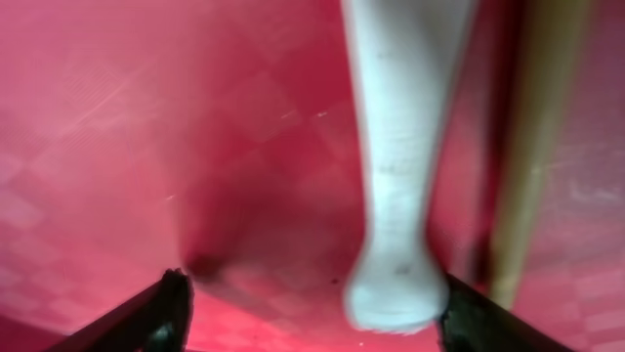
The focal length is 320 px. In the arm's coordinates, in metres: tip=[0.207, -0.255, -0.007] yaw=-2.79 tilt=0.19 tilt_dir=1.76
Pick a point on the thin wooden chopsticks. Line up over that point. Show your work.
Thin wooden chopsticks: at (532, 147)
Spot straight below the gripper: (310, 280)
Offset right in the picture ~ 0.045 m
Offset up in the picture ~ 0.051 m
Picture right, in the arm's axes = (cos(yaw), sin(yaw)) = (cos(-2.79), sin(-2.79)) = (-0.939, -0.344)
Picture up, in the arm's axes = (-sin(yaw), cos(yaw)) = (0.344, -0.939)
Move = offset right * picture right + offset up * picture up = 0.045 * (-0.939, -0.344) + 0.051 * (0.344, -0.939) = (-0.025, -0.063) m
New position = tip + move = (0.207, -0.255) + (-0.025, -0.063) = (0.182, -0.318) m
Length of the move = sqrt((-0.025)**2 + (-0.063)**2) = 0.068 m
Lined up before the move (within 0.02 m)? 0.068 >= 0.02, so no
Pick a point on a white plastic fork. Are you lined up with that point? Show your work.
White plastic fork: at (399, 186)
Spot straight below the gripper: (310, 280)
Offset right in the picture ~ 0.019 m
Offset up in the picture ~ 0.042 m
Picture right, in the arm's axes = (cos(yaw), sin(yaw)) = (cos(-2.79), sin(-2.79)) = (-0.939, -0.344)
Picture up, in the arm's axes = (-sin(yaw), cos(yaw)) = (0.344, -0.939)
Move = offset right * picture right + offset up * picture up = 0.019 * (-0.939, -0.344) + 0.042 * (0.344, -0.939) = (-0.003, -0.046) m
New position = tip + move = (0.207, -0.255) + (-0.003, -0.046) = (0.204, -0.301) m
Length of the move = sqrt((-0.003)**2 + (-0.046)**2) = 0.046 m
Lined up (within 0.02 m)? 0.046 >= 0.02, so no
